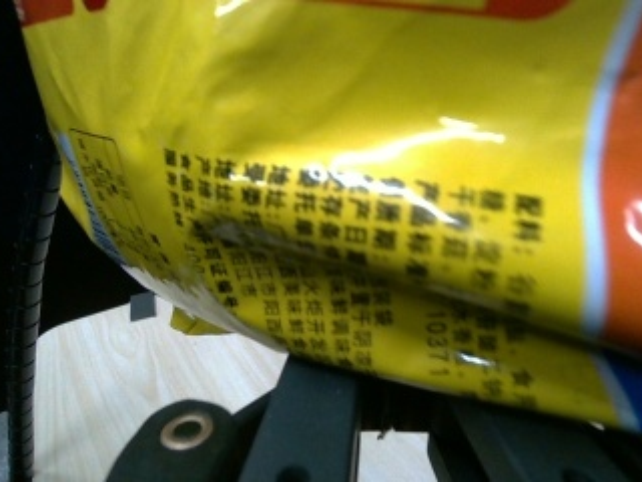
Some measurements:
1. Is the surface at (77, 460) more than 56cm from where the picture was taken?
no
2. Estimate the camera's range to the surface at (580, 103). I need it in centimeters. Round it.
5cm
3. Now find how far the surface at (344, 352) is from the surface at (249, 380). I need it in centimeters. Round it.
26cm
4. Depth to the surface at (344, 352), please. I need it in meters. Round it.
0.06m
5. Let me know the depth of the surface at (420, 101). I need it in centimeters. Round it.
5cm
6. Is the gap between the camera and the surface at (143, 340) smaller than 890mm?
yes
